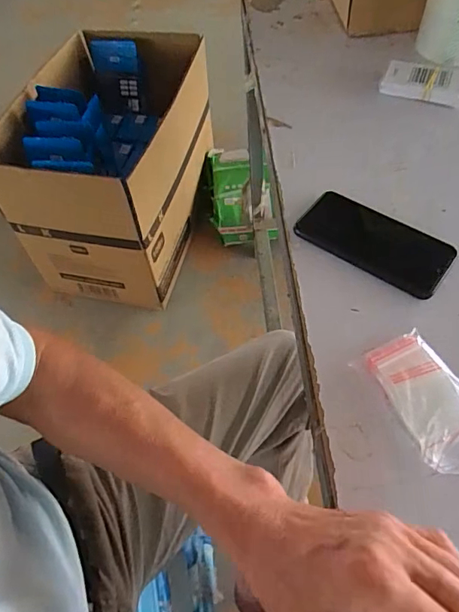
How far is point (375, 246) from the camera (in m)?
0.498
